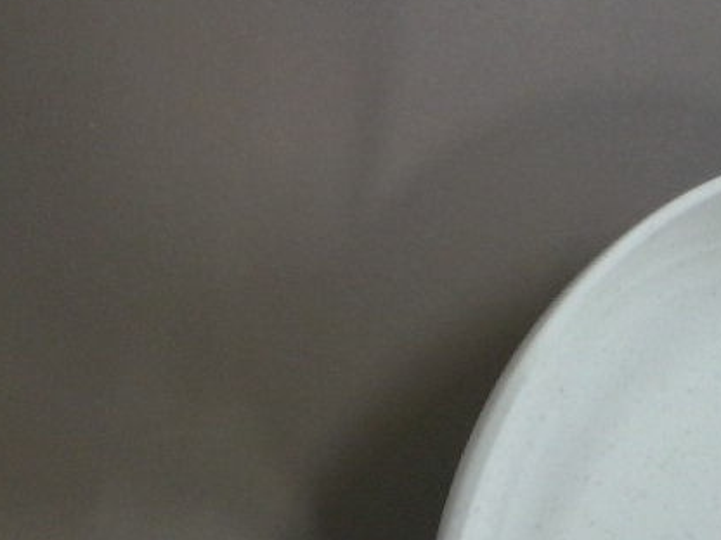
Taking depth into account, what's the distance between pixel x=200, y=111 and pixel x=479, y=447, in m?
0.095m
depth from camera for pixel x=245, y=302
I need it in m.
0.182m
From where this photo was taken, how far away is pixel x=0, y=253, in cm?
17.1cm
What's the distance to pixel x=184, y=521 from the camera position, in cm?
17.9cm
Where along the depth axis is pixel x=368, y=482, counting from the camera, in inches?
7.4in
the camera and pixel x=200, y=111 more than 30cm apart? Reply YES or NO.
NO
